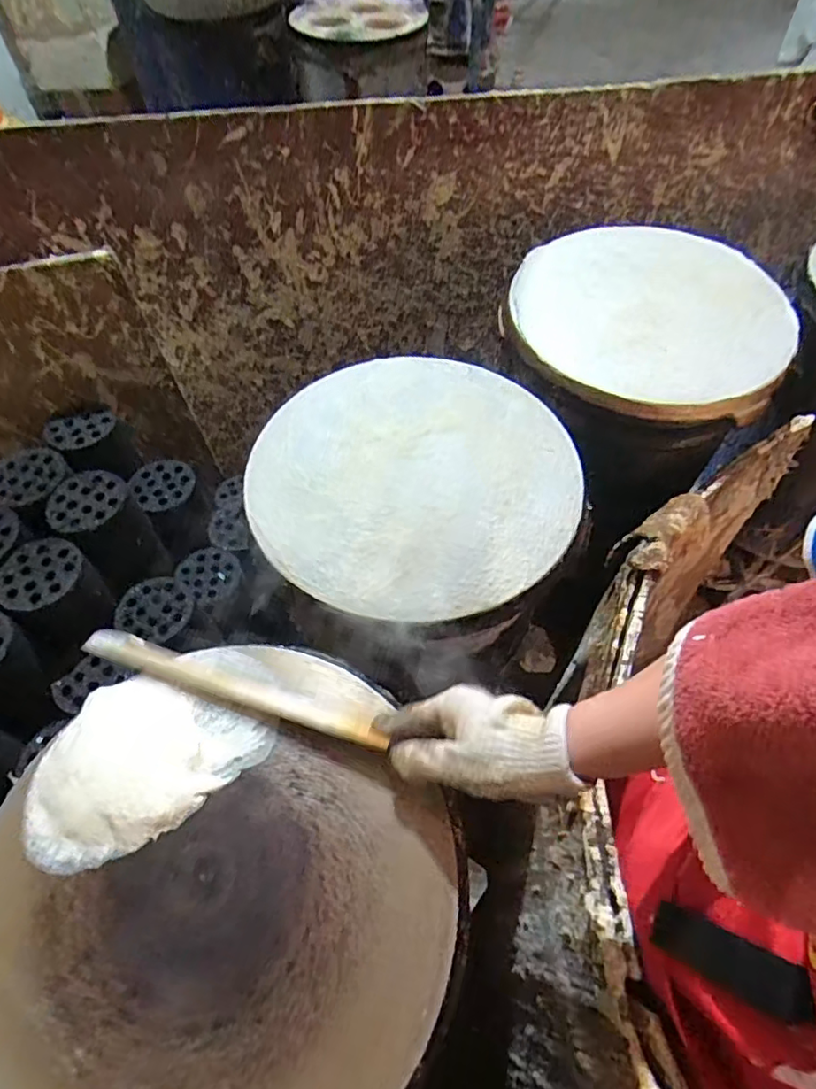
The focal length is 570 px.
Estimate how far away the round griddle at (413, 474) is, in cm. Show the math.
Opposite edges: (243, 489), (583, 489)
Physical size ≈ 39.2 cm
Size in the image = 583 − 243 = 340 px
Depth = focal length × physical size / size in the image = 570 × 39.2 / 340 = 65.7 cm
